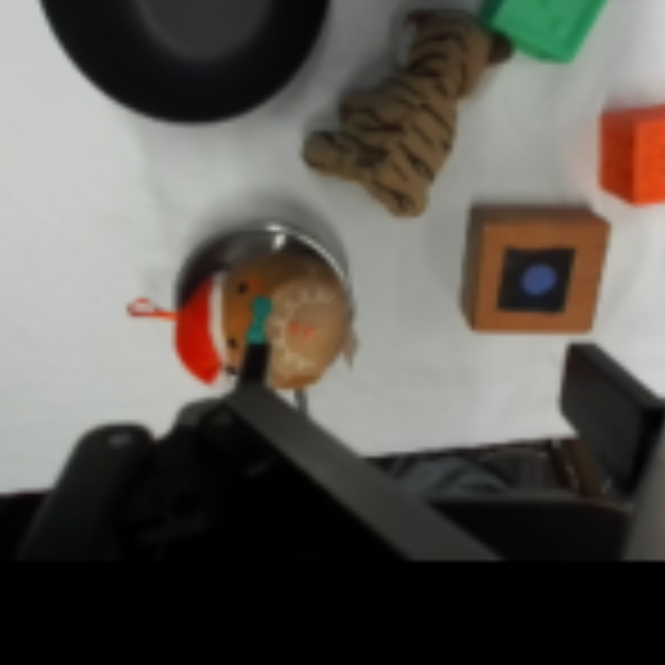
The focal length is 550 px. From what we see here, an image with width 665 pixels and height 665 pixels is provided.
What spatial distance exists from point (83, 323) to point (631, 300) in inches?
18.01

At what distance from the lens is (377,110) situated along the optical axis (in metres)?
0.328

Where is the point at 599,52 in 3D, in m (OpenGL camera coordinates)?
(0.184, 0.195, -0.370)

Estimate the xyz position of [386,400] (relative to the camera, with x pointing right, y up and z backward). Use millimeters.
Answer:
(48, -60, -499)

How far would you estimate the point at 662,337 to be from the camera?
1.535 feet

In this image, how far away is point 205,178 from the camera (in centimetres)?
41.0

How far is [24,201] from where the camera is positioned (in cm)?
41.8

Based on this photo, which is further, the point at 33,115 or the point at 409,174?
the point at 33,115

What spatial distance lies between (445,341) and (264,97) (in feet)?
0.825

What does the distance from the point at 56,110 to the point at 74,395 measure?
253 mm

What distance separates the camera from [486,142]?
15.67 inches

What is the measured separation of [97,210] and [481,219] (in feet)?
0.976

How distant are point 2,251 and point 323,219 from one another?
26.7 centimetres

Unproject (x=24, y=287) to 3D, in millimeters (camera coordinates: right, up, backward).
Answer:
(-261, 38, -452)

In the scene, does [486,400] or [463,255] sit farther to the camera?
[486,400]

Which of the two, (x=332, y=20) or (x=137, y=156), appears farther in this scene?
(x=137, y=156)

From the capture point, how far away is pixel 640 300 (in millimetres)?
453

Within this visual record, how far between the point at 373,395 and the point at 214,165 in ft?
0.791

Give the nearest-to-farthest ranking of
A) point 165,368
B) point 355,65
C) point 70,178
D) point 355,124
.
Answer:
point 355,124
point 355,65
point 70,178
point 165,368

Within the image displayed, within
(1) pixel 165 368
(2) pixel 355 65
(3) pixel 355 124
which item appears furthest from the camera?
(1) pixel 165 368

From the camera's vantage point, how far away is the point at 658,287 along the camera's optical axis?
44.8 centimetres

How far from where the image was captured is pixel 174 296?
0.415 m

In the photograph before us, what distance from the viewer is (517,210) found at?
41.2 centimetres
